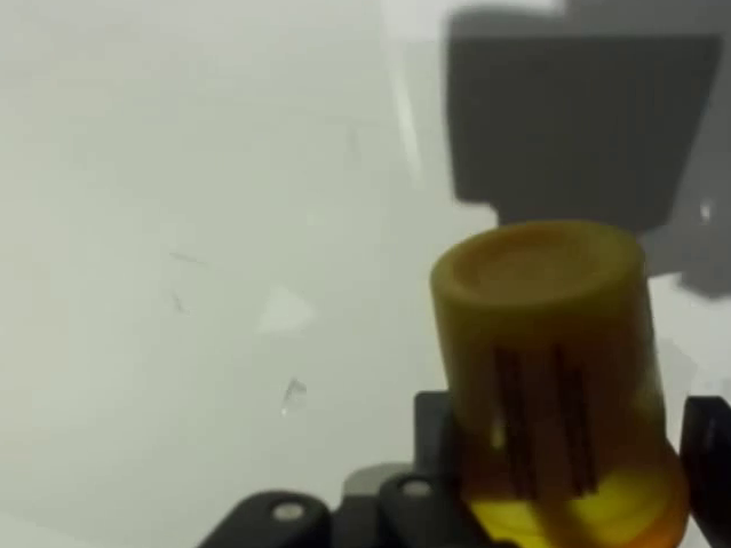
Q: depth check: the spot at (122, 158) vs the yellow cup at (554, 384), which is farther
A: The spot at (122, 158)
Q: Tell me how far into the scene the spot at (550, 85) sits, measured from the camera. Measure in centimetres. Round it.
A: 20 centimetres
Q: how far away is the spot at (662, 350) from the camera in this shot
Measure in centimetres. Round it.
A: 25 centimetres
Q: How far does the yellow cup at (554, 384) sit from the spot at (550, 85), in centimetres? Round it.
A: 9 centimetres
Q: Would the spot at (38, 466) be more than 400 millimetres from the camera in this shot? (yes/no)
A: No
